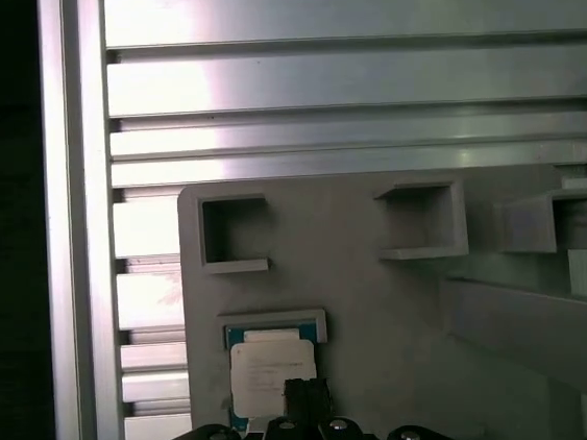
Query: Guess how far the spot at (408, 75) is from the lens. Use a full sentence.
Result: From the look of it, the spot at (408, 75) is 24.4 cm from the camera.
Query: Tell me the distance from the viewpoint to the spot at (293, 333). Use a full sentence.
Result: The spot at (293, 333) sits 21.1 cm from the camera.
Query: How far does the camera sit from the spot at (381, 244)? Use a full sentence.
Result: The distance from the camera to the spot at (381, 244) is 23.0 cm.
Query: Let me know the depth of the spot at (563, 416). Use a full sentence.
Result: From where the picture was taken, the spot at (563, 416) is about 23.2 cm away.
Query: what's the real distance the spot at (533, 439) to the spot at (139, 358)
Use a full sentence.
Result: The vector from the spot at (533, 439) to the spot at (139, 358) has a length of 22.6 cm.
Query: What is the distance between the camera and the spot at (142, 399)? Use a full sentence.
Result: Relative to the camera, the spot at (142, 399) sits at a depth of 22.3 cm.
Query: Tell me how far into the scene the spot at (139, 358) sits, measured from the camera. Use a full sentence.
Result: Looking through the camera, the spot at (139, 358) is about 22.4 cm away.
